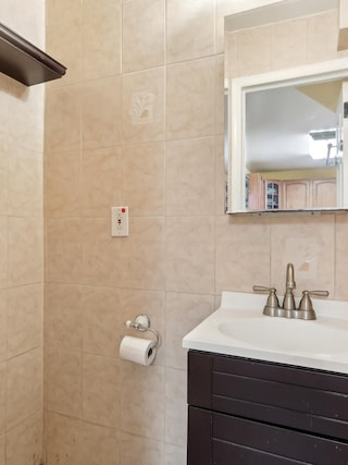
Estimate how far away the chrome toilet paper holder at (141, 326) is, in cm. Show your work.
Edge pixels: (126, 320), (160, 344)
Actual size ~ 16.9 cm
Size in the image = sqrt((160 - 126)**2 + (344 - 320)**2) = 42 px
Focal length ~ 330 px
Depth = focal length * actual size / size in the image = 330 * 16.9 / 42 = 132.8 cm
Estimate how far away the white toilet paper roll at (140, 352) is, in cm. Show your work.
Edge pixels: (119, 346), (155, 354)
Actual size ~ 14.3 cm
Size in the image = sqrt((155 - 119)**2 + (354 - 346)**2) = 37 px
Depth = focal length * actual size / size in the image = 330 * 14.3 / 37 = 127.5 cm
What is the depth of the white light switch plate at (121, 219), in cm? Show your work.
Edge pixels: (120, 206), (120, 236)
Actual size ~ 13.1 cm
Size in the image = 236 - 206 = 30 px
Depth = focal length * actual size / size in the image = 330 * 13.1 / 30 = 144.1 cm
